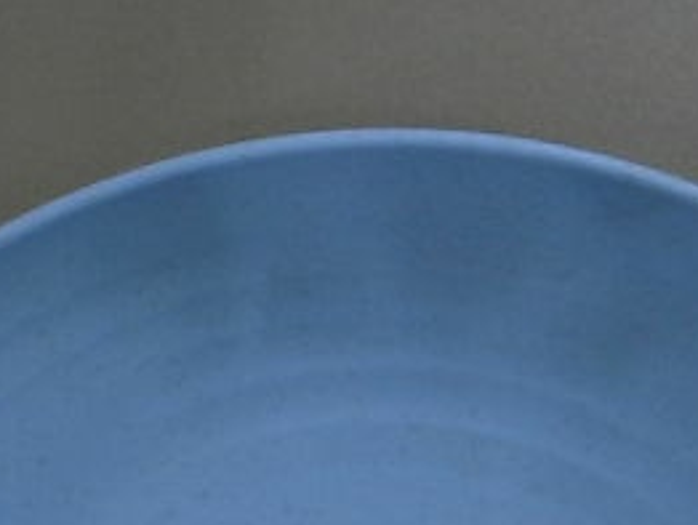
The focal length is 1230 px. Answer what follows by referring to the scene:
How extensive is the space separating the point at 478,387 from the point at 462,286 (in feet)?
0.057

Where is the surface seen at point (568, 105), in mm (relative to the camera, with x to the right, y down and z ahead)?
(36, -26, 207)

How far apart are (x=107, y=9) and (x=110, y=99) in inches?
0.64

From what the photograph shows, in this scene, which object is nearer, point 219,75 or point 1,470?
point 1,470

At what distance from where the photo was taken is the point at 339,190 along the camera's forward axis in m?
0.179

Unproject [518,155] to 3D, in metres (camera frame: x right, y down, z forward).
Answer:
(0.024, -0.015, 0.175)

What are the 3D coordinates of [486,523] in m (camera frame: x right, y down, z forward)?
(0.021, 0.041, 0.191)

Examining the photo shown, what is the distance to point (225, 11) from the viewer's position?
0.697ft

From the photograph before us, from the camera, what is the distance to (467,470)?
19.3 cm

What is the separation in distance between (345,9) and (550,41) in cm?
3.5

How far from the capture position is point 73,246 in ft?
0.578

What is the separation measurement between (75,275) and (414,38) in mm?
72

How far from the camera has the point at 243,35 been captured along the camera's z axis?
0.211m

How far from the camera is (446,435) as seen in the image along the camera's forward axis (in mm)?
194

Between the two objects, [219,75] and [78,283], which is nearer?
[78,283]

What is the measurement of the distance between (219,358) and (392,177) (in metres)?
0.040

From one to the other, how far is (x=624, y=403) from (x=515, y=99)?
0.054 metres

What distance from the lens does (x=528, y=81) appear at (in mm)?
208

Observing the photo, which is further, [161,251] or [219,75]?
[219,75]

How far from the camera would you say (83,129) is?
0.209 meters

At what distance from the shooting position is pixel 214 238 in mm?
181
